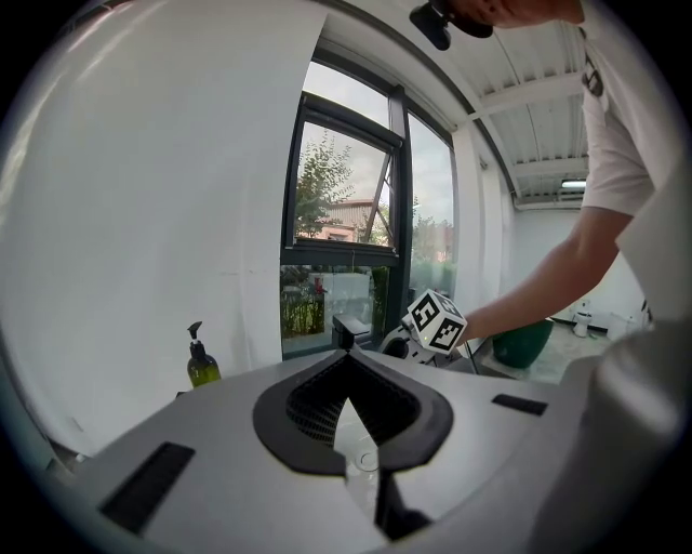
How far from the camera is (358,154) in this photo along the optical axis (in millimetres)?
879

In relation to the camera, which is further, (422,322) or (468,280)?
(468,280)

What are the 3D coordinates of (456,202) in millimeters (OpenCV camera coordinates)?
(1276, -815, 1610)

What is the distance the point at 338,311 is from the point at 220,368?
2.441ft

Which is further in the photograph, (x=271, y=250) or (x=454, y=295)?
(x=454, y=295)

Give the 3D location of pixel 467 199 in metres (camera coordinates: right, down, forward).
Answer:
(1.133, -0.690, 1.258)

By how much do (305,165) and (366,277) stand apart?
2.480ft

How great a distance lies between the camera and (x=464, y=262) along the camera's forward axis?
52.49 inches

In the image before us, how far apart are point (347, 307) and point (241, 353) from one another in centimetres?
73.7

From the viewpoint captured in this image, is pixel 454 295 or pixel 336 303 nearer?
pixel 336 303

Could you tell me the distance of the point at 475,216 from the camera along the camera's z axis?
1222 mm

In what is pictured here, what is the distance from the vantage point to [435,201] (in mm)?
1412

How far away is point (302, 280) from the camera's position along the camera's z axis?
87.8 centimetres

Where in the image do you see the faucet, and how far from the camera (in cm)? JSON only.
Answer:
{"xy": [348, 328], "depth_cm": 31.3}

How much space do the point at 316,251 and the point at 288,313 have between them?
0.405m

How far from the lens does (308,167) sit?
0.744m

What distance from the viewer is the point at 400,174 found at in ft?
3.169

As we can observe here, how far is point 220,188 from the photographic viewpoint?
1.033ft
